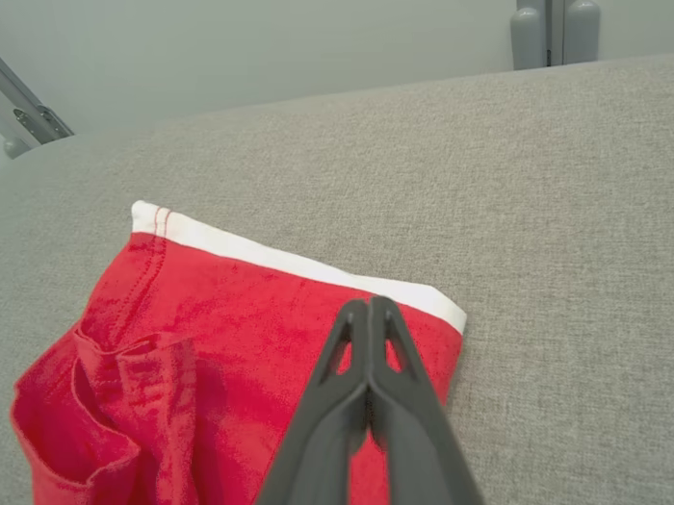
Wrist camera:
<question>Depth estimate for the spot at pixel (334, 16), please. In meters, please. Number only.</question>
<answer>0.700</answer>
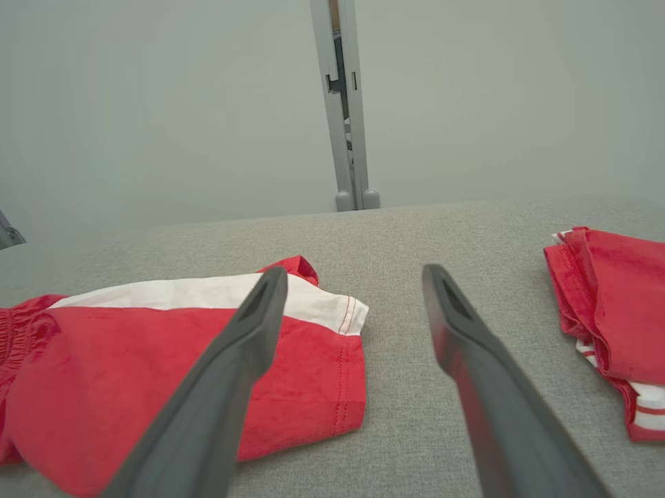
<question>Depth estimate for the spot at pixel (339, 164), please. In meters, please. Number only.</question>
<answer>0.807</answer>
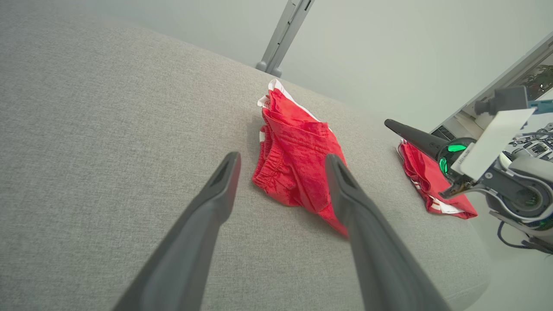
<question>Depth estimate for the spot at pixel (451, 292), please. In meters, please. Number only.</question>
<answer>0.336</answer>
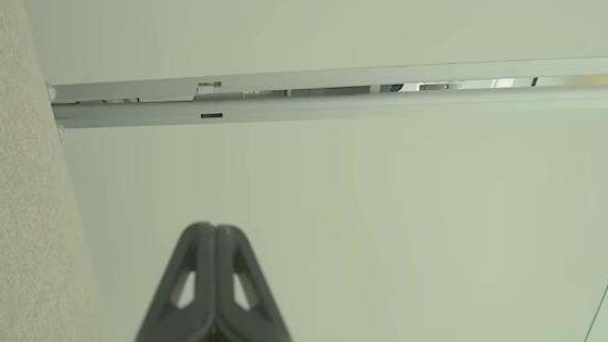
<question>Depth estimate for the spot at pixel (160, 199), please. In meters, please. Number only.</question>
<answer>0.902</answer>
